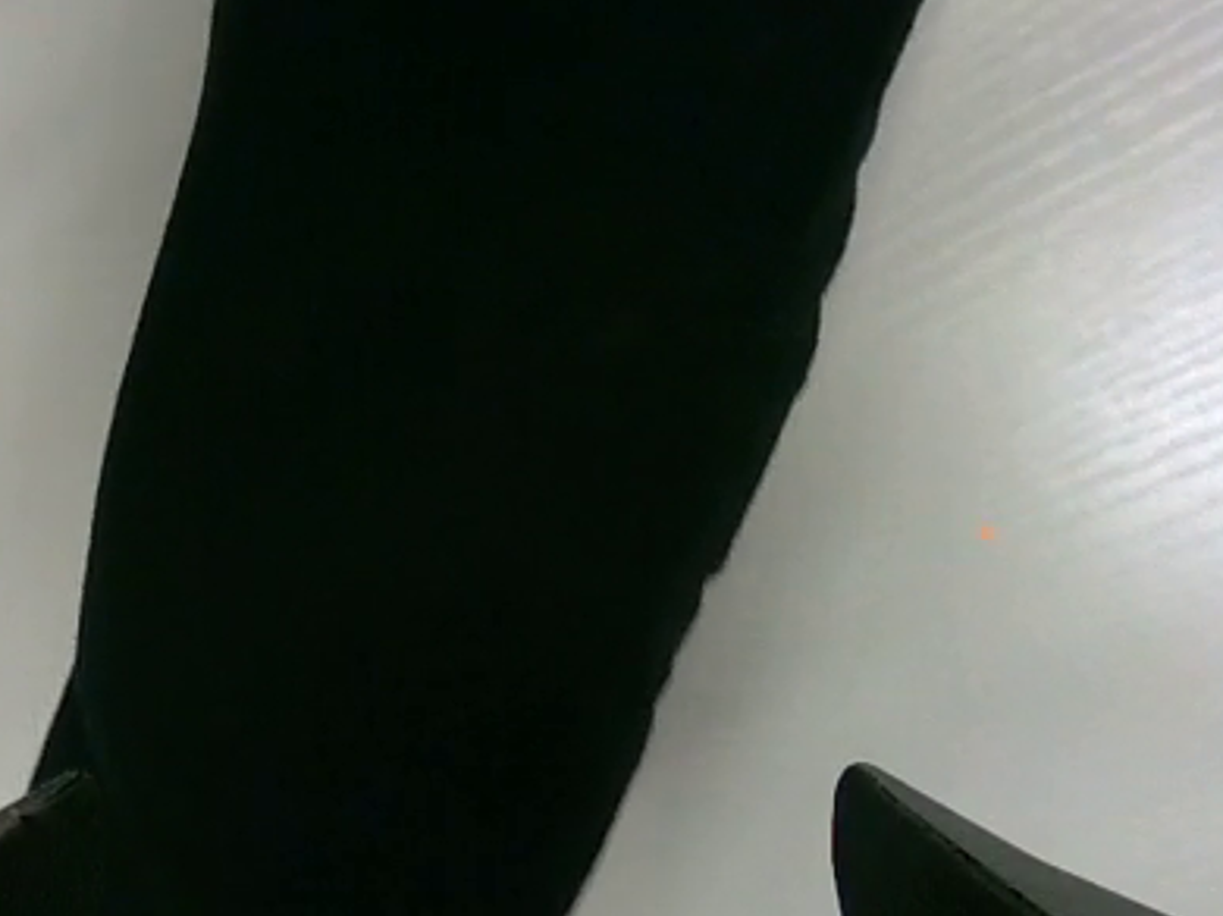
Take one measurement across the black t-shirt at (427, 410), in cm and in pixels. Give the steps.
Real size ≈ 12.6 cm
Endpoints: (141, 315), (745, 516)
Size in pixels = √((745 − 141)² + (516 − 315)²) = 637 px
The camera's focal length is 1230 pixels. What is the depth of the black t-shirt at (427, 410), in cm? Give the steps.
Depth = focal length × real size / size in pixels = 1230 × 12.6 / 637 = 24.3 cm
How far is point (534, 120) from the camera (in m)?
0.210
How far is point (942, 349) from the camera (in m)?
0.210
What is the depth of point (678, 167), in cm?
20.8
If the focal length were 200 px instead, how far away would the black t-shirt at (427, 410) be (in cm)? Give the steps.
Depth = focal length × real size / size in pixels = 200 × 12.6 / 637 = 4.0 cm
